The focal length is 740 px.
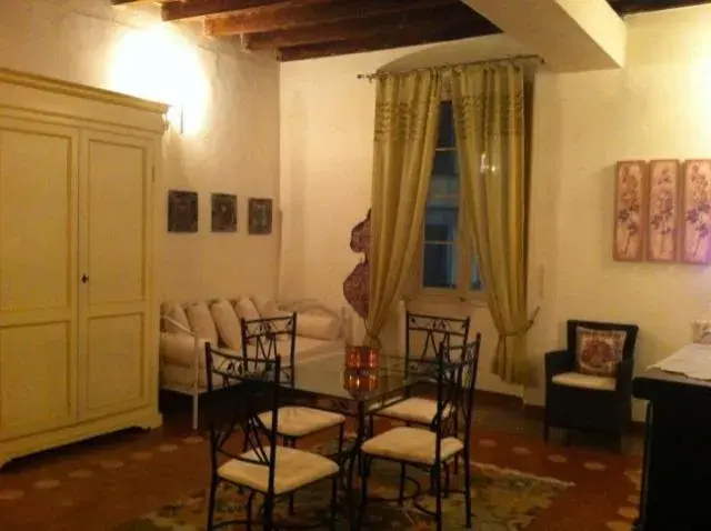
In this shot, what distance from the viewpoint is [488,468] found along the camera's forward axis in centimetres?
442

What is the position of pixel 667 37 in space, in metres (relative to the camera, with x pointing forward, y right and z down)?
(5.08, 2.14, -1.57)

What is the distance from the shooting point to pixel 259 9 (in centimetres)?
540

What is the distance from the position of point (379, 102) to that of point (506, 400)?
8.74 feet

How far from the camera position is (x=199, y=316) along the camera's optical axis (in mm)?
5742

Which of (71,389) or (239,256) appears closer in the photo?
(71,389)

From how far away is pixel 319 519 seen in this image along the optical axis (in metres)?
3.62

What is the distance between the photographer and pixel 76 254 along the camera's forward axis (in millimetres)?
4539

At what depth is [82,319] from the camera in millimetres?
4594

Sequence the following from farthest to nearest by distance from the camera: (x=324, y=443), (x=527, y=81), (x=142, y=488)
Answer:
(x=527, y=81), (x=324, y=443), (x=142, y=488)

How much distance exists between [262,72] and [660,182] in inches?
140

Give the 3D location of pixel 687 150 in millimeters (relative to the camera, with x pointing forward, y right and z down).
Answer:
(5059, 2272, -788)

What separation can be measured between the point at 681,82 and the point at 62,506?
183 inches

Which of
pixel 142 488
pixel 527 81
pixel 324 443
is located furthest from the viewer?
pixel 527 81

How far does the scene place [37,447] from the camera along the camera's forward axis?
171 inches

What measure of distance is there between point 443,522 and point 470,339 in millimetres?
2835

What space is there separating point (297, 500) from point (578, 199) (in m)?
3.04

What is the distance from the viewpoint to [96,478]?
13.7 feet

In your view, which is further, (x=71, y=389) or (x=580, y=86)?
(x=580, y=86)

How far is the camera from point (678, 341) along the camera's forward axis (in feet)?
16.7

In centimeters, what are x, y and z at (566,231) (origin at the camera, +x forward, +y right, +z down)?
(549, 157, -25)

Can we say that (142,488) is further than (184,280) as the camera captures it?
No

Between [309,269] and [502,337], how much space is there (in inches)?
82.6
